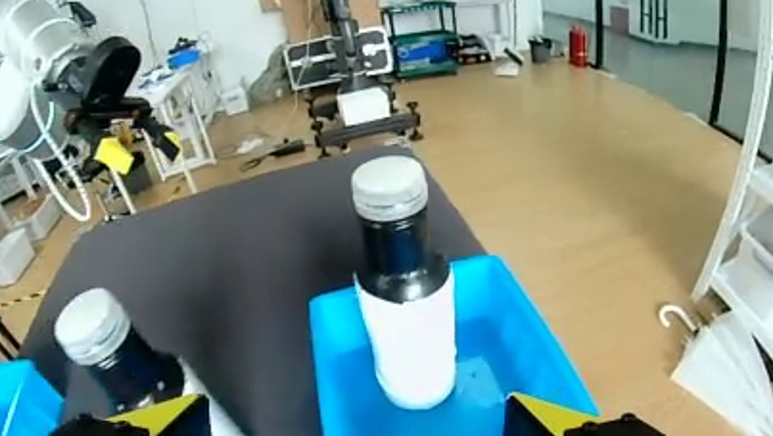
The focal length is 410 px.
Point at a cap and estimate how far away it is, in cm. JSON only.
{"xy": [390, 183], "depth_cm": 21.0}
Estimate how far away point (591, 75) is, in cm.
318.7
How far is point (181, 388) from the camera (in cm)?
21.2
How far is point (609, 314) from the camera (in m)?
1.276
